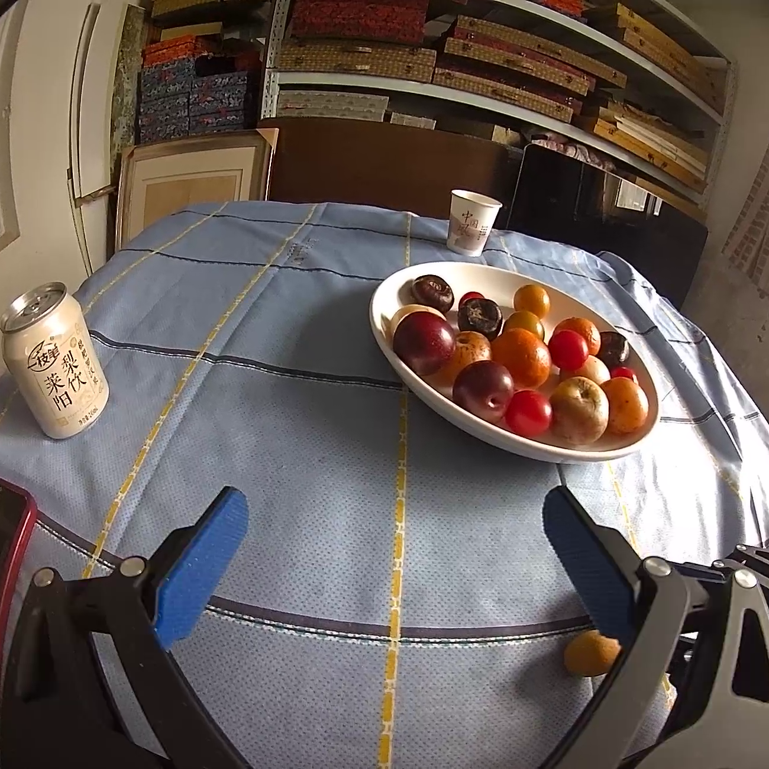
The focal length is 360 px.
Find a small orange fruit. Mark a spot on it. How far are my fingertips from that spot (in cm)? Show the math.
Where the fingertips would meet: at (394, 484), depth ≈ 13.1 cm
Small orange fruit: at (519, 351), depth ≈ 23.8 cm
Ahead = object depth − fingertip depth = 23.8 − 13.1 = 10.7 cm
Right of the fingertips ≈ 8.6 cm
Down from the fingertips ≈ -6.1 cm
Straight-line distance = √(ahead² + right² + down²) = √(10.7² + 8.6² + (-6.1)²) = 15.0 cm
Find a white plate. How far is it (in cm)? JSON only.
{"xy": [496, 284], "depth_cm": 36.8}
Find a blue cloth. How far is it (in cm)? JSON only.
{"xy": [244, 364], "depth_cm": 24.9}
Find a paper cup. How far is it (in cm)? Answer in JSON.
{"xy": [474, 212], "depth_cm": 43.5}
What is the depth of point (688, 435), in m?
0.274
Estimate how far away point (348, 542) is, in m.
0.169
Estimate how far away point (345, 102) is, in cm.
97.2
